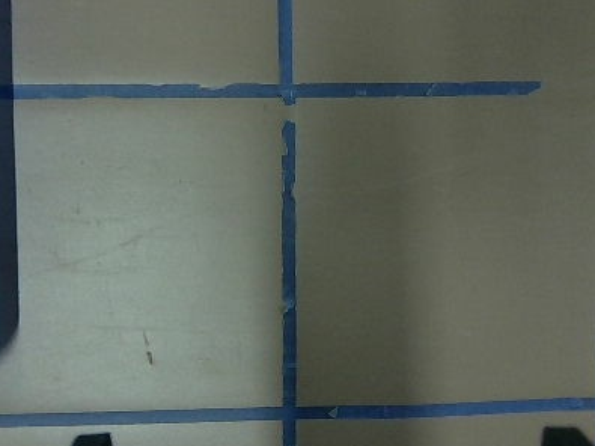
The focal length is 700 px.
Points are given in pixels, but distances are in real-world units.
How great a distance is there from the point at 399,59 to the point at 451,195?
4.18 inches

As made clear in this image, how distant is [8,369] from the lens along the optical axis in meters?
0.505

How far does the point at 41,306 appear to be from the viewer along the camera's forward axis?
50.1 cm

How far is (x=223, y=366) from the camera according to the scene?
51.8 cm

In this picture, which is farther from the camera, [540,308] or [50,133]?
[540,308]

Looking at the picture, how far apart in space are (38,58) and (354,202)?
24.8cm

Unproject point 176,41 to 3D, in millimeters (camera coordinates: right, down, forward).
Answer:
(-85, -129, 485)

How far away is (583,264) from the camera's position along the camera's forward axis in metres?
0.533

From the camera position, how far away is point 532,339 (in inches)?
21.13

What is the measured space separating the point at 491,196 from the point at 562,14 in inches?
5.58

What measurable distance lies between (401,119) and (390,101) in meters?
0.015

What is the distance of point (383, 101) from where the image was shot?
1.654ft

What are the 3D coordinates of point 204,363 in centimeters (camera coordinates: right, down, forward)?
(-6.9, 10.4, 51.7)

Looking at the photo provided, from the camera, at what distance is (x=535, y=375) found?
1.774ft

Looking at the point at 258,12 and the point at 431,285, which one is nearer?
the point at 258,12

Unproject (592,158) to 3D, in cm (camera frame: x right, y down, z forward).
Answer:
(21.9, -4.8, 52.4)

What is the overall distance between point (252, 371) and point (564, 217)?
0.258m

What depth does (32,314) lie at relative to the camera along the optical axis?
50.1cm

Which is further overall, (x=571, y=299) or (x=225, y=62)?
(x=571, y=299)

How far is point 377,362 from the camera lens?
52.8 cm

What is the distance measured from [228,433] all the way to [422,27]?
0.330 metres
